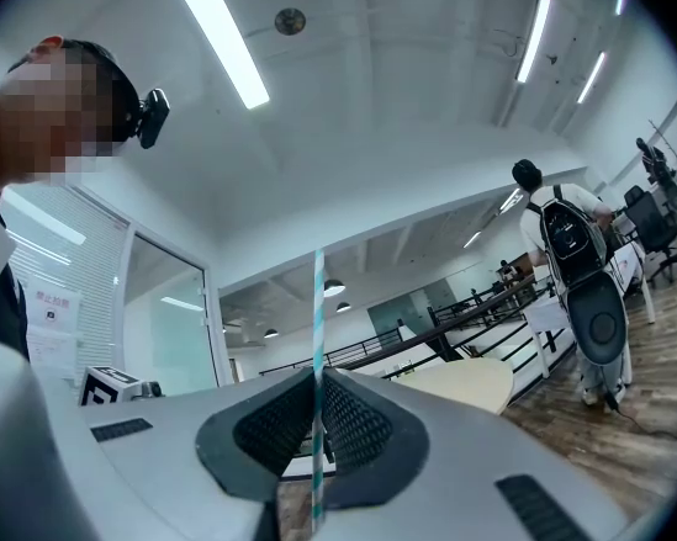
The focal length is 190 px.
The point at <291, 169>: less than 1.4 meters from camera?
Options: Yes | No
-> No
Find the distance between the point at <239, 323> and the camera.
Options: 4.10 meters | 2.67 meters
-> 4.10 meters
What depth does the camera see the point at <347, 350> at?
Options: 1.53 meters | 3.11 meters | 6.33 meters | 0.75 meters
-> 6.33 meters
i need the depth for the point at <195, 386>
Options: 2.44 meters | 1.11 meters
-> 1.11 meters
